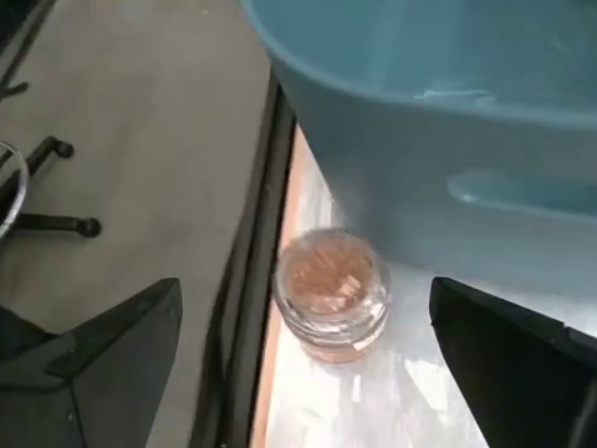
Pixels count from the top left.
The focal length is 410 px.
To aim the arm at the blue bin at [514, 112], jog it 36 millimetres to the right and 49 millimetres up.
